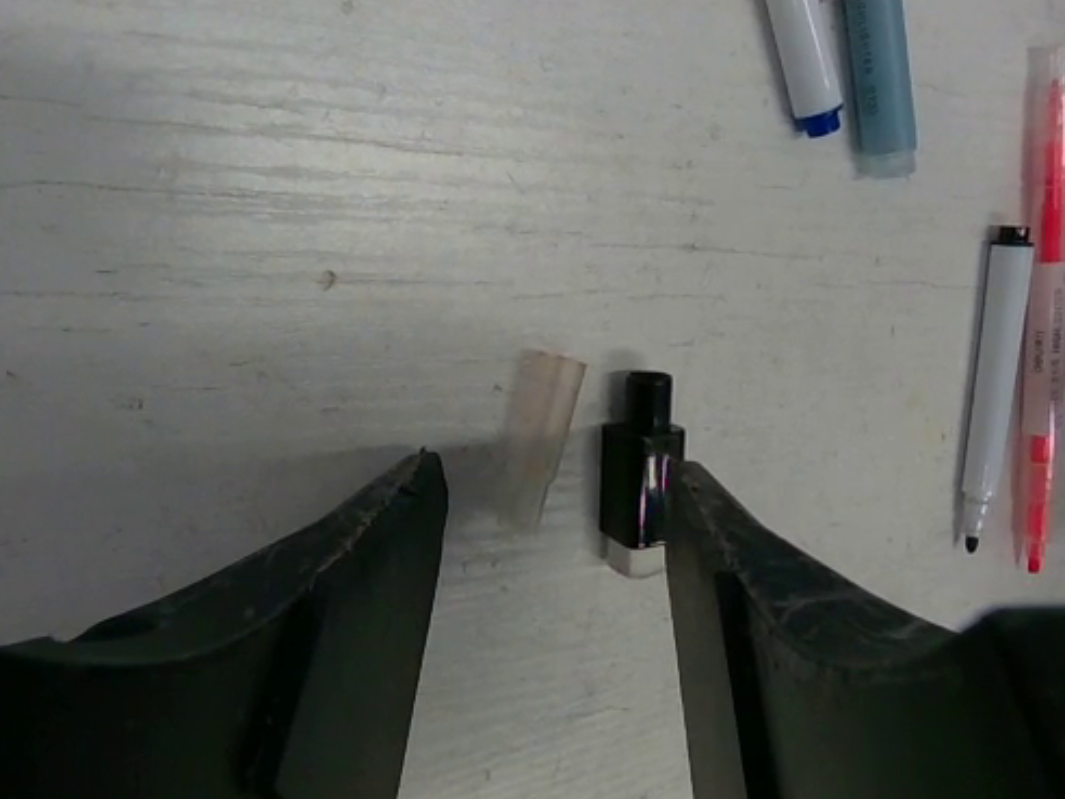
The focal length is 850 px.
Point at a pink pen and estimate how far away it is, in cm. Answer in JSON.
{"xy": [1050, 169], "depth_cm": 22.1}
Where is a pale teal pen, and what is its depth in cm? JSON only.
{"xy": [877, 37], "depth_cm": 17.4}
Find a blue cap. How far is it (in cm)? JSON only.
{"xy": [823, 124], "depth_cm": 17.3}
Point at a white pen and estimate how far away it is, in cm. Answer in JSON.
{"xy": [1011, 250], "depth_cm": 21.1}
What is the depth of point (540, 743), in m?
0.177
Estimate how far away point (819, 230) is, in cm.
18.8
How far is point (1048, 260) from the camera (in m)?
0.227
